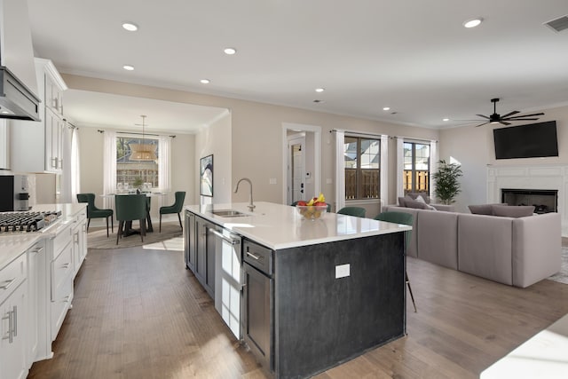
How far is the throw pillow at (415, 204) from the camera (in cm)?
484.2
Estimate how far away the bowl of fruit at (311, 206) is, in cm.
262.5
